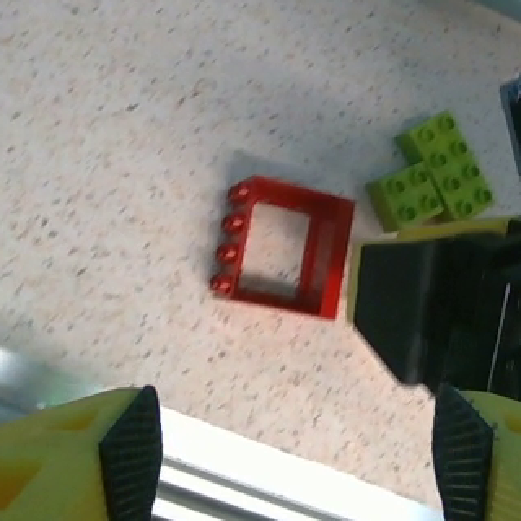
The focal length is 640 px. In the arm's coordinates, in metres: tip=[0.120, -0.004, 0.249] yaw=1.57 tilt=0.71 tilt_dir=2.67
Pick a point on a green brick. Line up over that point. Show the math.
Green brick: at (404, 197)
Where the gripper would land: (126, 320)
Gap right in the image: about 0.149 m
Gap up in the image: about 0.067 m
Image right, in the arm's axes = (cos(yaw), sin(yaw)) = (cos(1.57), sin(1.57)) = (0.001, 1.000)
Image up, in the arm's axes = (-sin(yaw), cos(yaw)) = (-1.000, 0.001)
Move = gap right * image right + gap up * image up = 0.149 * (0.001, 1.000) + 0.067 * (-1.000, 0.001) = (-0.067, 0.149) m
Target = tip + move = (0.120, -0.004) + (-0.067, 0.149) = (0.053, 0.145) m
Length of the move = sqrt((-0.067)^2 + 0.149^2) = 0.163 m
Already lined up (within 0.02 m)? 0.163 >= 0.02, so no
